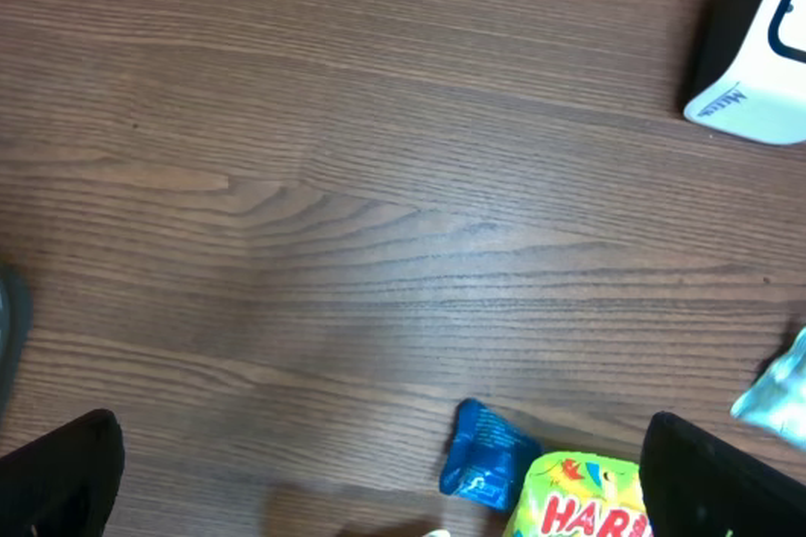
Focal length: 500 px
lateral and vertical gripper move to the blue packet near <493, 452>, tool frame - Right 8 centimeters, down 17 centimeters.
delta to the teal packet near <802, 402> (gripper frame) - Right 29 centimeters, down 16 centimeters, forward 19 centimeters.
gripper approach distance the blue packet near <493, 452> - 16 centimeters.
